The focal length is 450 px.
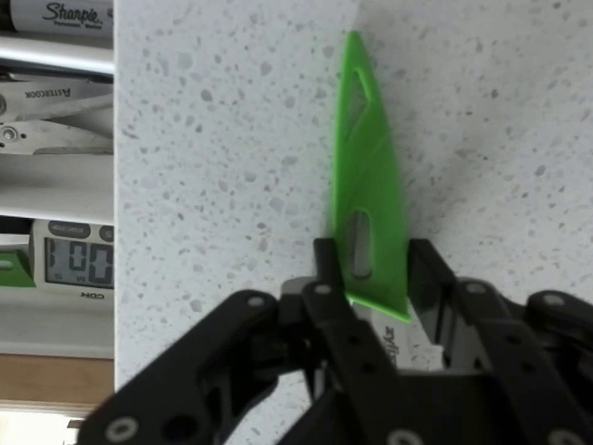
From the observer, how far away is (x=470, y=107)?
16.1 cm

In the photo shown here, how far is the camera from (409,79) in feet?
0.51

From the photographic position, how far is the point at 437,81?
15.7 centimetres

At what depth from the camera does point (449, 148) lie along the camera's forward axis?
0.17 m

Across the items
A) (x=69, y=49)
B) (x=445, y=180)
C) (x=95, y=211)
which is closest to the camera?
(x=445, y=180)

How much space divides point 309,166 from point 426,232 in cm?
5.3

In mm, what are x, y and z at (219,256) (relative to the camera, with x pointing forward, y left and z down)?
(170, 29, 13)

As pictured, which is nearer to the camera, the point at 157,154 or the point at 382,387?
the point at 382,387

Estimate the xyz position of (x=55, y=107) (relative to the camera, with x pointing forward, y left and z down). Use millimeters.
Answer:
(273, 146, -70)

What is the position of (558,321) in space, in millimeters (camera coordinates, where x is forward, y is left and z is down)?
(114, -65, 25)

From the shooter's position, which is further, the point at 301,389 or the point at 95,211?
the point at 95,211

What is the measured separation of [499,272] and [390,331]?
0.05 metres

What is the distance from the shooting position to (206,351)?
0.327 feet

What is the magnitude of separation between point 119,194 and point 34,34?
176 millimetres

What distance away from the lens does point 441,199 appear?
0.563ft

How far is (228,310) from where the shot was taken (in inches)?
4.58

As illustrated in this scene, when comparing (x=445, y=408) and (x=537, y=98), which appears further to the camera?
(x=537, y=98)

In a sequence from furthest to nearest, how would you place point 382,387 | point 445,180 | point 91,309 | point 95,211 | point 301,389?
1. point 91,309
2. point 95,211
3. point 301,389
4. point 445,180
5. point 382,387

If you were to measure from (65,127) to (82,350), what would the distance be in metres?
0.15

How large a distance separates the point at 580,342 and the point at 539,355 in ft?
0.08

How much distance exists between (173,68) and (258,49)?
28 millimetres

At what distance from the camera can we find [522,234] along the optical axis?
7.07 inches

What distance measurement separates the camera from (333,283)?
0.13 m
